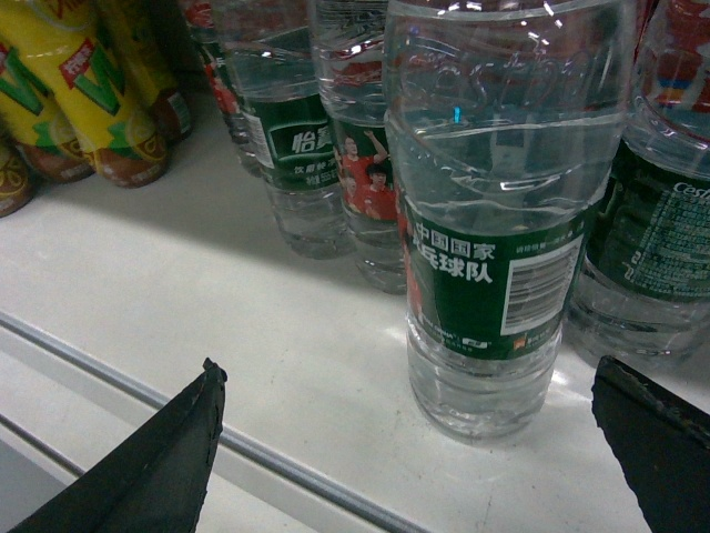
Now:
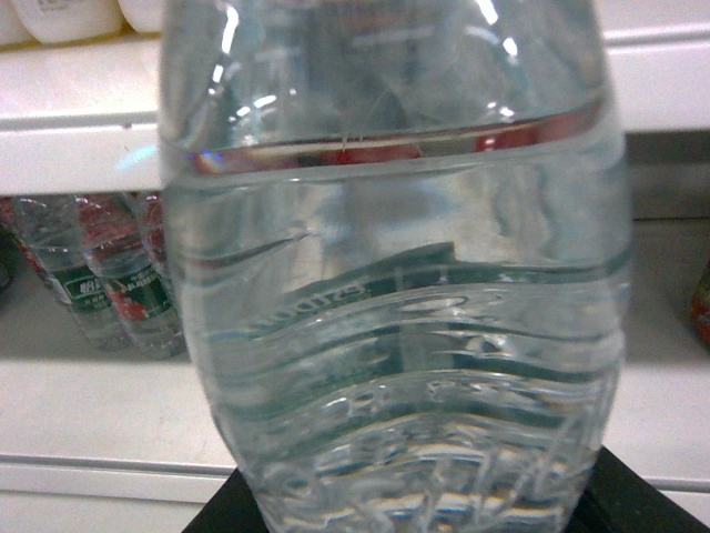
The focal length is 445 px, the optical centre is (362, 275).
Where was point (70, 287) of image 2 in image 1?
[277, 136]
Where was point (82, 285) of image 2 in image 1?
[297, 138]
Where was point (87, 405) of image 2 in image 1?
[273, 344]
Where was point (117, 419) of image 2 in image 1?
[320, 385]
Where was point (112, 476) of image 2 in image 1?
[308, 499]
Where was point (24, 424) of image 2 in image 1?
[186, 347]
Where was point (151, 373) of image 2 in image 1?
[375, 313]
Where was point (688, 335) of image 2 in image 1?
out of view
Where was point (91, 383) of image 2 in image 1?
[281, 305]
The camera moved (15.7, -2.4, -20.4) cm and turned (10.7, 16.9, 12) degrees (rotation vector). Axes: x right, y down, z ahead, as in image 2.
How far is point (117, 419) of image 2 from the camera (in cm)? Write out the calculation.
Same point in image 1: (320, 385)
Lens distortion: small
Corrected for the turn = (320, 385) rotated by (-10.7, -16.9, -12) degrees = (210, 513)
Shift in y = 513 - 419 = 94 px
Pixels from centre = 513 - 275 = 238 px
Depth = (focal length * move down - pixels from centre * move ahead) / shift = (445 * (-2.4) - 238 * (-20.4)) / 94 = (-1068 - (-4855.2)) / 94 = 3787.2 / 94 = 40.3 cm
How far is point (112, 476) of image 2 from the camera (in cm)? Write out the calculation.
Same point in image 1: (308, 499)
Lens distortion: small
Corrected for the turn = (308, 499) rotated by (-10.7, -16.9, -12) degrees = (219, 661)
Shift in y = 661 - 476 = 185 px
Pixels from centre = 661 - 275 = 386 px
Depth = (focal length * move down - pixels from centre * move ahead) / shift = (445 * (-2.4) - 386 * (-20.4)) / 185 = (-1068 - (-7874.4)) / 185 = 6806.4 / 185 = 36.8 cm
